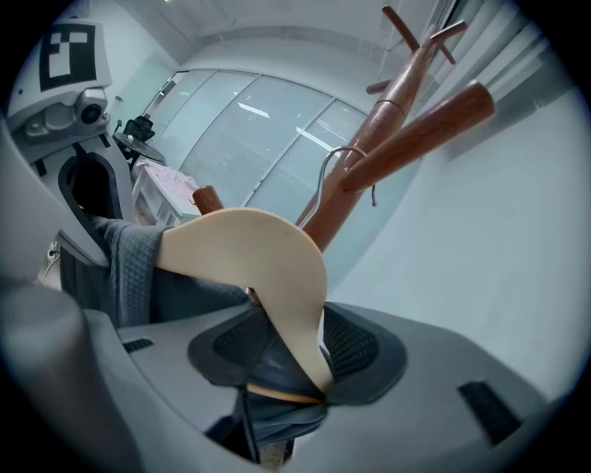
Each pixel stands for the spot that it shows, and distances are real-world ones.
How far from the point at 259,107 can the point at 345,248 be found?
1.31 m

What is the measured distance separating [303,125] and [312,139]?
14.6 cm

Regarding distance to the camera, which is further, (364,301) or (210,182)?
(210,182)

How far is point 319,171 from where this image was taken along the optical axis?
878 mm

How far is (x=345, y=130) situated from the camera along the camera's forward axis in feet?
2.79

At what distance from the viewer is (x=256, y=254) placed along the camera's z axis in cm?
7.7

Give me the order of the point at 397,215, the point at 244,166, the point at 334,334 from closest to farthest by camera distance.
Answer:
the point at 334,334 < the point at 397,215 < the point at 244,166

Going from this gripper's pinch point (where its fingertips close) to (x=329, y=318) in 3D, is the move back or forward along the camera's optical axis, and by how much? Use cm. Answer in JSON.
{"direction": "back", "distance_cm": 2.6}

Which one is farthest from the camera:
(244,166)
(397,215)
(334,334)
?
(244,166)

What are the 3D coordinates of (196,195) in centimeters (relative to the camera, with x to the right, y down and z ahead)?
(-7.2, -2.8, 8.5)

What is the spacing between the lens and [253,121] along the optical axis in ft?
3.00

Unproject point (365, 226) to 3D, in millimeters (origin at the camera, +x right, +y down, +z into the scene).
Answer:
(436, -51, 830)

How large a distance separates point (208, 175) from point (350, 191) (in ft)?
3.99

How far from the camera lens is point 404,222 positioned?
76.2cm

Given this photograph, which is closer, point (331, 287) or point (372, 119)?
point (372, 119)

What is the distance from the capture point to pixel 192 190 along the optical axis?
0.72m

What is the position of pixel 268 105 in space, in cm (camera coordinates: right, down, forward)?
(-23.3, -107.0, 89.9)

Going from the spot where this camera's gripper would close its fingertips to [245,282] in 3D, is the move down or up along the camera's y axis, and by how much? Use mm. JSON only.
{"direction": "up", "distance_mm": 25}

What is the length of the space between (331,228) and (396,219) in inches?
35.42

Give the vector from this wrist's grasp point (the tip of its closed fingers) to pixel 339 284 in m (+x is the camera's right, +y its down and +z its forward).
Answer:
(0.281, 0.262, 0.735)

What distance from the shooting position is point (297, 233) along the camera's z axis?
79 mm

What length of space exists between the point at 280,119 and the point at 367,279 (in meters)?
1.30

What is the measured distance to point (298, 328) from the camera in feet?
0.28

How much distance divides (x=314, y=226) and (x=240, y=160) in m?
1.08

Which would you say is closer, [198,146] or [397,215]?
[397,215]

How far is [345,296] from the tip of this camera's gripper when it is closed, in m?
0.84

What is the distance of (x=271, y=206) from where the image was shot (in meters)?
0.91
